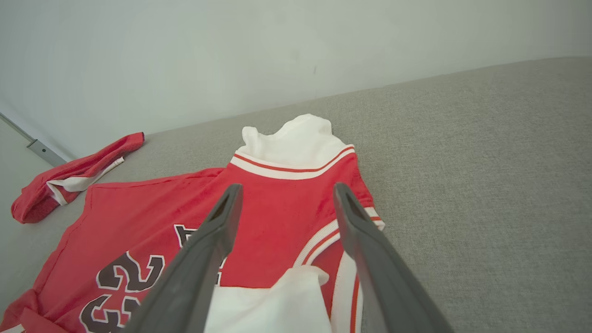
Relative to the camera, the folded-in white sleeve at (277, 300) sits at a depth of 14.8 cm.
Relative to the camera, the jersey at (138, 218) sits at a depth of 28.2 cm.
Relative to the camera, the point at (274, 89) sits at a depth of 55.0 cm.
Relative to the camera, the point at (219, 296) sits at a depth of 18.1 cm.
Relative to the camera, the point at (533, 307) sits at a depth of 12.7 cm.
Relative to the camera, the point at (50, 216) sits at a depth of 38.4 cm.
